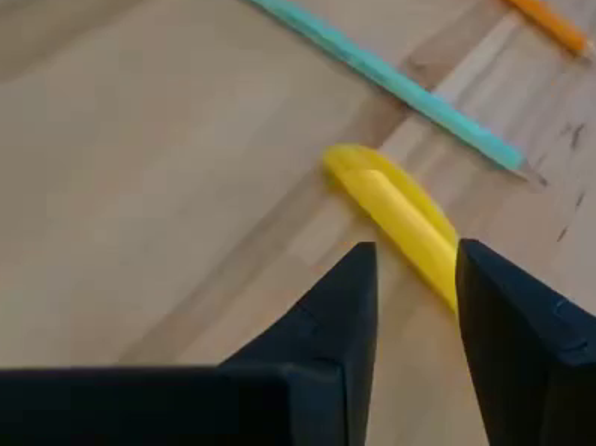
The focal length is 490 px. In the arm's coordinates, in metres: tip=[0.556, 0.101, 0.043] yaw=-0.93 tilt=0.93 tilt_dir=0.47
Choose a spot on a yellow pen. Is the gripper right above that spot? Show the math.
Yellow pen: at (397, 212)
Going straight down, the gripper lands at: (379, 301)
Error right in the image ≈ 0.004 m
Error up in the image ≈ 0.023 m
Image right, in the arm's axes = (cos(yaw), sin(yaw)) = (cos(-0.93), sin(-0.93)) = (0.598, -0.802)
Image up, in the arm's axes = (-sin(yaw), cos(yaw)) = (0.802, 0.598)
Move = error right × image right + error up × image up = 0.004 × (0.598, -0.802) + 0.023 × (0.802, 0.598) = (0.021, 0.011) m
Target = tip + move = (0.556, 0.101) + (0.021, 0.011) = (0.577, 0.112) m
Distance to move = √(0.021² + 0.011²) = 0.024 m
Lined up (within 0.02 m)? 0.024 ≥ 0.02, so no
